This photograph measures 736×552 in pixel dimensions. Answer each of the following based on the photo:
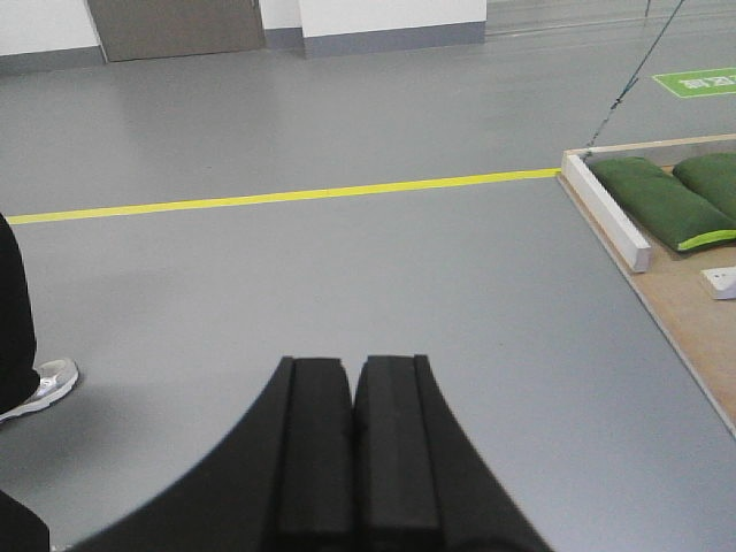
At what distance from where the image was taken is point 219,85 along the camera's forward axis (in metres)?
2.834

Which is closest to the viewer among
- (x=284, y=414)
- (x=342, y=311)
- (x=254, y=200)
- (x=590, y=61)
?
(x=284, y=414)

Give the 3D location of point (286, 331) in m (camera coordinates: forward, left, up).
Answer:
(1.388, 0.162, -0.197)

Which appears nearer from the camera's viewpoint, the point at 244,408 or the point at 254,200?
the point at 244,408

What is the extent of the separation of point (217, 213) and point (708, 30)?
2.576 m

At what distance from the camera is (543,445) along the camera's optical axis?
3.544 feet

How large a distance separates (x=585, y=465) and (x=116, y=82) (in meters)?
2.866

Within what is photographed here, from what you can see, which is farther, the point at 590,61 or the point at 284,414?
the point at 590,61

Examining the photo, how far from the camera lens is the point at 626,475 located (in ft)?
3.340

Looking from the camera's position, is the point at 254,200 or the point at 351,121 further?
the point at 351,121

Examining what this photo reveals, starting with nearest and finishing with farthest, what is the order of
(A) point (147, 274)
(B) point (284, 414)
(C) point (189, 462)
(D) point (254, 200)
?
1. (B) point (284, 414)
2. (C) point (189, 462)
3. (A) point (147, 274)
4. (D) point (254, 200)

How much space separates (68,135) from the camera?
8.204 ft

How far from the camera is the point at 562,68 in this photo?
2602 millimetres

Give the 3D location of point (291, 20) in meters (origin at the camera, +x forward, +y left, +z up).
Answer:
(3.148, 0.340, 1.266)

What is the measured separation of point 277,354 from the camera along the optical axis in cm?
131.6

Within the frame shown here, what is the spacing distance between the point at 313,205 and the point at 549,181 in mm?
761

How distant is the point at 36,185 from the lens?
214.1cm

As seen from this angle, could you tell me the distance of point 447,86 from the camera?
2554 mm

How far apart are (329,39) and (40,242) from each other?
1804mm

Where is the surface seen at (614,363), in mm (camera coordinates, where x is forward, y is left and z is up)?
(1221, -554, -240)

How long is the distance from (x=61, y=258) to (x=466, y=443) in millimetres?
1848

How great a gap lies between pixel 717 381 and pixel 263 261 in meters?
1.115

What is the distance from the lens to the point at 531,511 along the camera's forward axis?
0.980m
